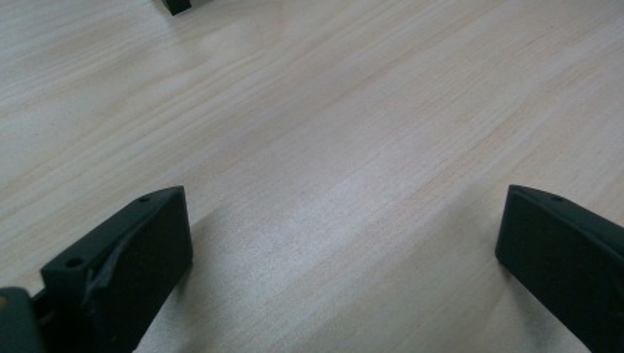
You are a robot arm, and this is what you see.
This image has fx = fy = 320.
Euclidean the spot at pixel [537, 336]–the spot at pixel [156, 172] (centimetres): 17
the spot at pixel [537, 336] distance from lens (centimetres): 11
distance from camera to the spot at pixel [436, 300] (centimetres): 12
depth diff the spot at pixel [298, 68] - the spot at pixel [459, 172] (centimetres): 3
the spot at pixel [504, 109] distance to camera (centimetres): 16
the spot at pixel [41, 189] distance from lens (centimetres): 15
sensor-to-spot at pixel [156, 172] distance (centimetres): 15
